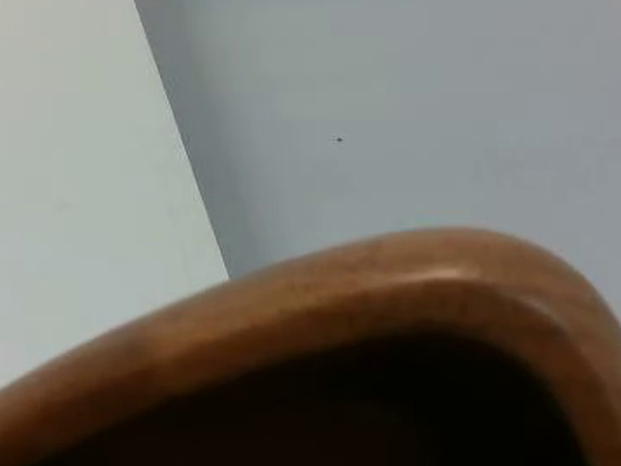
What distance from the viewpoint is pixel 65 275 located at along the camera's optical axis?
19.08 inches

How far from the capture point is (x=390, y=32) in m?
0.538

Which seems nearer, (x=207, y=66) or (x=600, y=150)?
(x=600, y=150)

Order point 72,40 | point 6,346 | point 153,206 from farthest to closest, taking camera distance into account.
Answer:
point 153,206 > point 72,40 > point 6,346

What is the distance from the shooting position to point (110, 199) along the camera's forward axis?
0.520 meters

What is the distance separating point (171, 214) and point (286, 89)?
9.2 cm

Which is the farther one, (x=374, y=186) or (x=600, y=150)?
(x=374, y=186)

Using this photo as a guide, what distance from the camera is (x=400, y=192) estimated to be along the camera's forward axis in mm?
577

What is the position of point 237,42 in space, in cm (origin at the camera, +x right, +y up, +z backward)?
(-3.9, 10.2, -57.5)

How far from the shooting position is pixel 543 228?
0.552 metres

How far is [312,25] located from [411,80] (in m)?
0.059

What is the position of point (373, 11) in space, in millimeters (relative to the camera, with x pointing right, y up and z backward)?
(30, 109, -537)

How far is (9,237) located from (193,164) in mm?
186

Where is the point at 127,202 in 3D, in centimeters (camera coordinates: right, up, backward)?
(-9.2, 1.6, -53.3)

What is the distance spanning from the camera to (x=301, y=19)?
0.555 meters

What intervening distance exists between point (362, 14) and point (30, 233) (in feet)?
0.654

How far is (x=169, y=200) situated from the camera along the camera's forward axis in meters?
0.566

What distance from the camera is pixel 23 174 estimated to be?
0.467 m

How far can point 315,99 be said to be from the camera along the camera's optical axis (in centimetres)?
57.3

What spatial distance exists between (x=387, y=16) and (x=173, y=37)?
0.126 metres

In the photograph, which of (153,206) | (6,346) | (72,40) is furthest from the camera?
(153,206)

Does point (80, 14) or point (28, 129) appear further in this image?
point (80, 14)

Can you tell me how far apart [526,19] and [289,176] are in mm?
159
